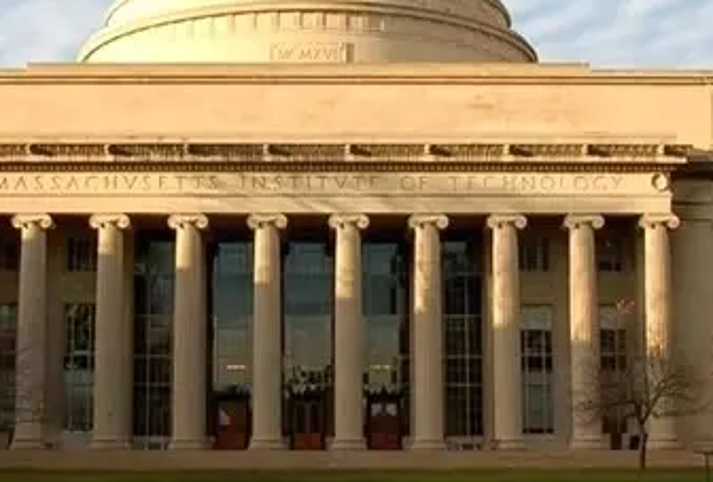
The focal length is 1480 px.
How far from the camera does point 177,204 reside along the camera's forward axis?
61657 mm

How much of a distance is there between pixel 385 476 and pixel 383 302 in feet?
60.9

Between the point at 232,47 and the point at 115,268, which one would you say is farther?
the point at 232,47

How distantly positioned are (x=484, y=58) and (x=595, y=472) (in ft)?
103

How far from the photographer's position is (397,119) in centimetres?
6543

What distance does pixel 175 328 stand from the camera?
6137 centimetres

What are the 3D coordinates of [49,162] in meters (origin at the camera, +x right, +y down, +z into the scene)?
(-12.77, -3.27, 61.26)

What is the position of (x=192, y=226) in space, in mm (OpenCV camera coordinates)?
(-6852, -620, 61452)

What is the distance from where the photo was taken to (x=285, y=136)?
6259cm

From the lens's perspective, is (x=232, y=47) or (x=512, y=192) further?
(x=232, y=47)

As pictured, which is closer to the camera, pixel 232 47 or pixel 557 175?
pixel 557 175

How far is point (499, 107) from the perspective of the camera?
65.9 meters

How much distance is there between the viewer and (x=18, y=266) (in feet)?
216

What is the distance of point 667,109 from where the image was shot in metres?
67.2

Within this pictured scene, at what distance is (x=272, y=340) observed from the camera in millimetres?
61054

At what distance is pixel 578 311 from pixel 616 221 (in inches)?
204

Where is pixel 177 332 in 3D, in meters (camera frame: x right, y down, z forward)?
(-7.44, 3.78, 61.16)

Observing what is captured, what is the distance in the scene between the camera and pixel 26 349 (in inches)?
2395

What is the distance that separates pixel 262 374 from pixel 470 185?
1171cm

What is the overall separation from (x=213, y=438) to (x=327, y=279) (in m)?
8.71

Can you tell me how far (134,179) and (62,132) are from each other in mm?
4590
